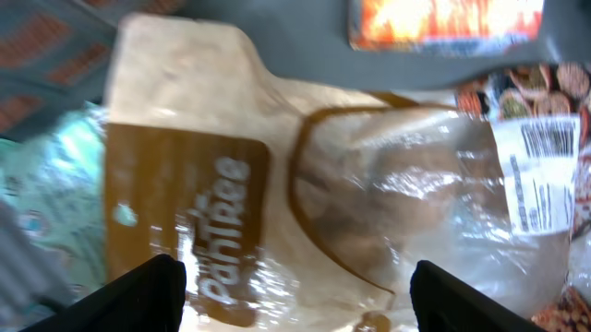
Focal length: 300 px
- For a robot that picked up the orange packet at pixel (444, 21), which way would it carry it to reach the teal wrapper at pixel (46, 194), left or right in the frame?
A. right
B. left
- B
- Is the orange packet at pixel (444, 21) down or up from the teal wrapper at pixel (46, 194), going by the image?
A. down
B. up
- B
